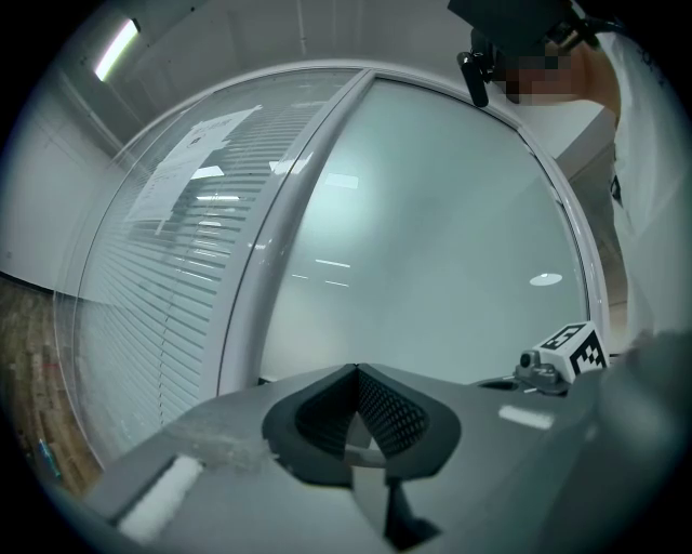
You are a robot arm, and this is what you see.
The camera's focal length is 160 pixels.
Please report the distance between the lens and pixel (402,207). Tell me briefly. Pixel (402,207) appears at a camera distance of 0.788 m.
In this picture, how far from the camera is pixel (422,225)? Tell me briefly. Relative to the camera, pixel (422,225) sits at a depth of 0.764 m.
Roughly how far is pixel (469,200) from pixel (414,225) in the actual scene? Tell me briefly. The vector from pixel (469,200) to pixel (414,225) has a length of 0.464 m.
